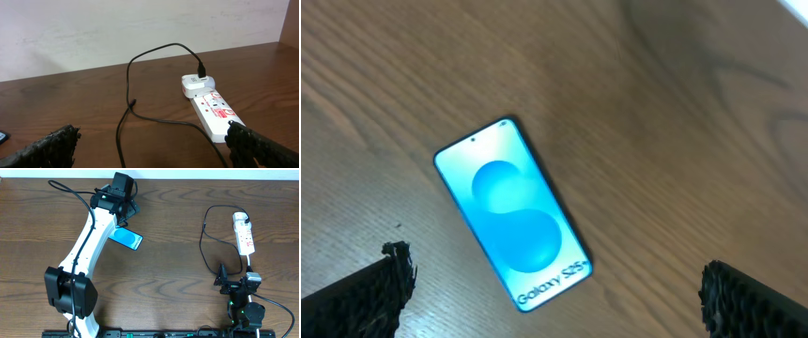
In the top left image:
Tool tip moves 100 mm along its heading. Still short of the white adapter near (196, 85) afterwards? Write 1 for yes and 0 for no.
1

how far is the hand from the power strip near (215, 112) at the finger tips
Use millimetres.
228

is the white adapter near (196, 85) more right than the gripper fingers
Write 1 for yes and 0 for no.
1

